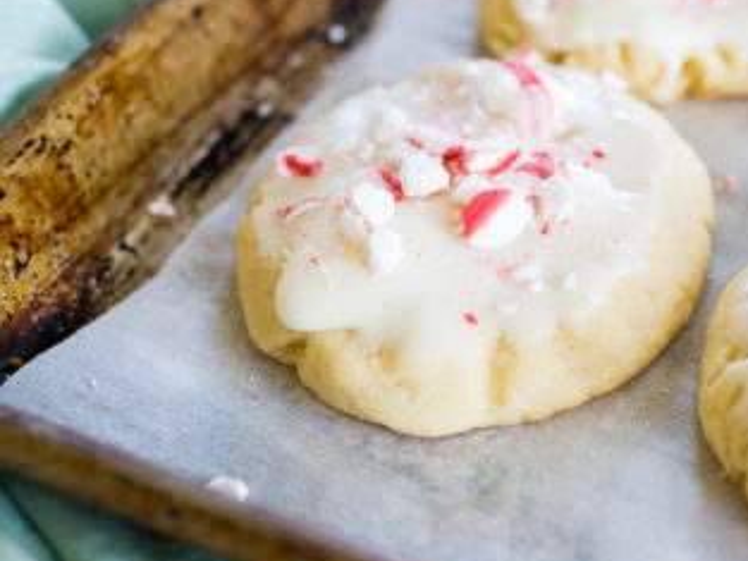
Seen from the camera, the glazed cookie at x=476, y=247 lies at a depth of 9.0 inches.
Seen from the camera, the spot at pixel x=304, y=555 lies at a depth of 7.6 inches.
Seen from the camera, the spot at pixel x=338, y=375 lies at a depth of 8.9 inches.
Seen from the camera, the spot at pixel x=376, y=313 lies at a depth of 8.8 inches.
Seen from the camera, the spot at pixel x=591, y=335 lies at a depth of 8.9 inches.
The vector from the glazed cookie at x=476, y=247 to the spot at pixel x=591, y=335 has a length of 0.8 inches.
